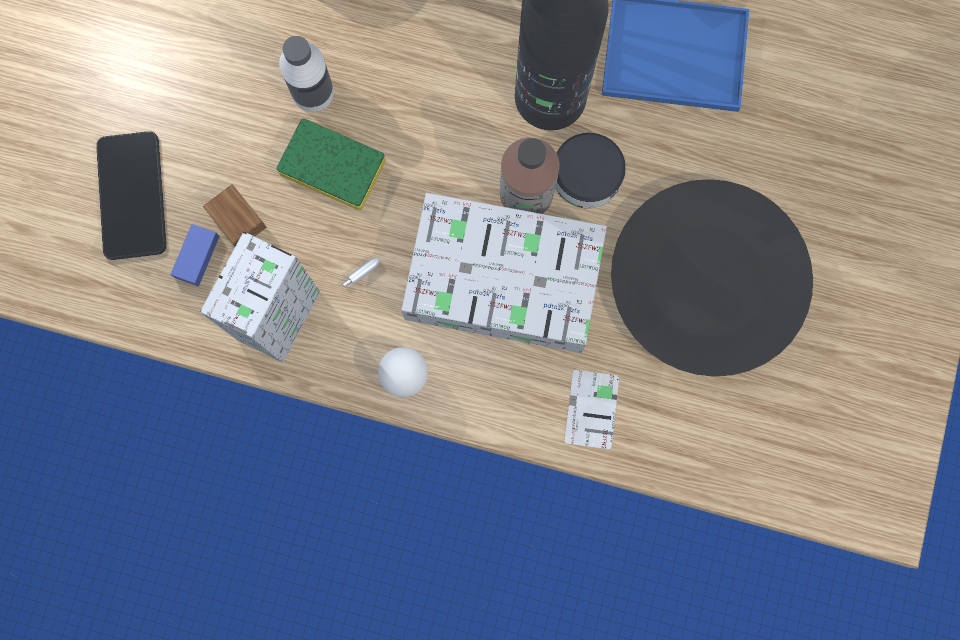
**Along the viewing direction, how far away is the plug at (362, 271), in m?**
1.28 m.

**Guess how far the bottle at (306, 74) is from the lens. Measure in m.**
1.24 m.

**Nearer to camera: the spot at pixel (273, 402), or the box at (504, 272)?**
The box at (504, 272).

**Guess how far the tray at (676, 53) is from the lens. Measure in m.**
1.34 m.

**What is the distance between the camera and the spot at pixel (315, 78), in m?**
1.25 m.

**I need to know which of the spot at pixel (237, 309) and the spot at pixel (44, 59) is farther from the camera.**
The spot at pixel (44, 59).

**Camera-to-spot at pixel (779, 337) range, in m?**
1.26 m.

